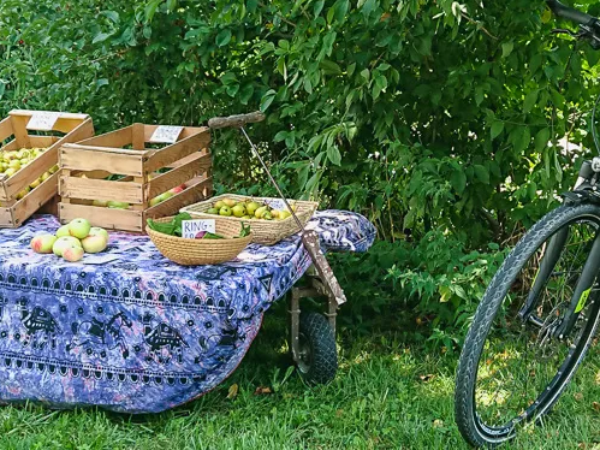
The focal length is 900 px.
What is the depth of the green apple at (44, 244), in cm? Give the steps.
Edges: (30, 241), (55, 241)
Physical span ≈ 8.8 cm
Span in the image = 55 - 30 = 25 px
Depth = focal length × physical span / span in the image = 900 × 8.8 / 25 = 316.8 cm
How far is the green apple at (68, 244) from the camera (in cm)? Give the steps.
Edges: (52, 249), (80, 241)
Physical span ≈ 10.1 cm
Span in the image = √((80 - 52)² + (249 - 241)²) = 29 px
Depth = focal length × physical span / span in the image = 900 × 10.1 / 29 = 313.4 cm
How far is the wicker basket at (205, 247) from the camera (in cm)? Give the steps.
Edges: (154, 245), (252, 237)
Physical span ≈ 33.0 cm
Span in the image = √((252 - 154)² + (245 - 237)²) = 98 px
Depth = focal length × physical span / span in the image = 900 × 33.0 / 98 = 303.1 cm
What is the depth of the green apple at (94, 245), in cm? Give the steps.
Edges: (81, 243), (108, 243)
Physical span ≈ 9.6 cm
Span in the image = 108 - 81 = 27 px
Depth = focal length × physical span / span in the image = 900 × 9.6 / 27 = 320.0 cm
